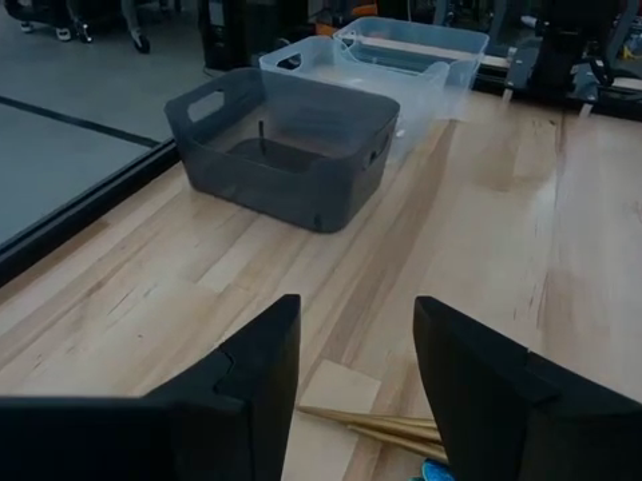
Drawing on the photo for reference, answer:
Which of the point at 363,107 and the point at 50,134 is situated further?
the point at 50,134

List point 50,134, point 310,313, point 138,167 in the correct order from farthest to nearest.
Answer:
point 50,134
point 138,167
point 310,313

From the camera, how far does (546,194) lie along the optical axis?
45.1 centimetres

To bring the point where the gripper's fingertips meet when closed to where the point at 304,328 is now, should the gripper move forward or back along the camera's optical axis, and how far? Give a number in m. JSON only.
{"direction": "forward", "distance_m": 0.202}

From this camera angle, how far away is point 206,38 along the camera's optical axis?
9.862ft

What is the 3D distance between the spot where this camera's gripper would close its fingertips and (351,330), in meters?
0.206

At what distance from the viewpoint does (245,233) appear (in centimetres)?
39.1

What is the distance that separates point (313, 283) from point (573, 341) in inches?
7.65

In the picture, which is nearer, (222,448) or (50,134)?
(222,448)

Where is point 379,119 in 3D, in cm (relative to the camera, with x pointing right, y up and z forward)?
(5.9, 12.3, 44.0)

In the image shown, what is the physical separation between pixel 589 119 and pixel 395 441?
21.98 inches

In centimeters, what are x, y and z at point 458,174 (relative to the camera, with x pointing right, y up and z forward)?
(15.1, 7.3, 47.7)

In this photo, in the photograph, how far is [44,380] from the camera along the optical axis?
0.273m

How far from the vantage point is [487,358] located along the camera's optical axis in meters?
0.071

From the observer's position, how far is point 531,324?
31.9 centimetres

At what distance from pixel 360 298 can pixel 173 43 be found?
3.735m

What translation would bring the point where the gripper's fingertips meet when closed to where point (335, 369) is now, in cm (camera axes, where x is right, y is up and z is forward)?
(-0.1, -6.5, 17.6)

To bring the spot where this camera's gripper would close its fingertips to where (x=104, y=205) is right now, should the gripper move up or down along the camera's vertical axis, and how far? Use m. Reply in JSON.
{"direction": "up", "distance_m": 0.053}

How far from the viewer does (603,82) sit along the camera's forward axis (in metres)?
0.617

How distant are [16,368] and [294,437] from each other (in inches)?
7.41

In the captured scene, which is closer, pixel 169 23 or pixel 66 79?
pixel 66 79

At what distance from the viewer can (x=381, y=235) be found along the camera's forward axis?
1.286 feet

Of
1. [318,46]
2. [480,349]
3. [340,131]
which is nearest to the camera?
[480,349]

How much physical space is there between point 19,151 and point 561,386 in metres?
2.640

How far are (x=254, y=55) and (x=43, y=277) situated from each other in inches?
114.12

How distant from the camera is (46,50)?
130.10 inches

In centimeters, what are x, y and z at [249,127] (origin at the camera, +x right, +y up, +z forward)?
(-8.4, 13.3, 51.2)
